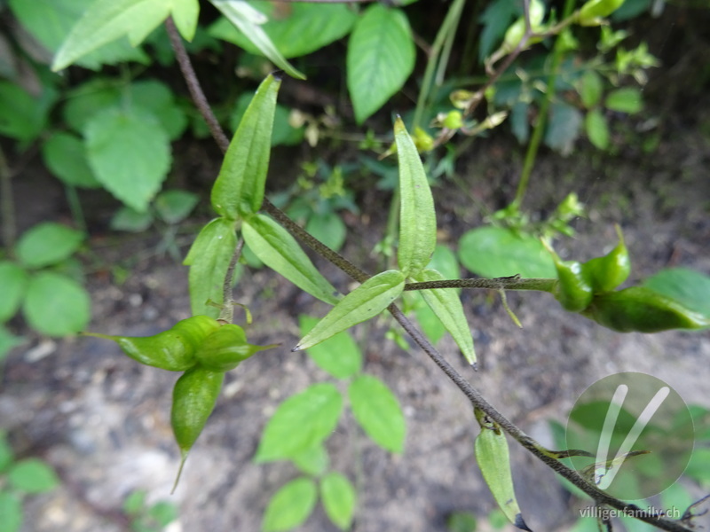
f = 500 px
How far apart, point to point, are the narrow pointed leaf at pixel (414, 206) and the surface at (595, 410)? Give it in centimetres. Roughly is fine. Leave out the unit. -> 7
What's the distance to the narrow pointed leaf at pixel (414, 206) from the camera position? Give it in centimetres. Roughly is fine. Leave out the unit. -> 9
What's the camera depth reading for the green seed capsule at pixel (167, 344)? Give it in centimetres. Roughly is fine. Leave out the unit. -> 7
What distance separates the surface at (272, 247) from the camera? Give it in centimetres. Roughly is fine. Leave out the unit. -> 9
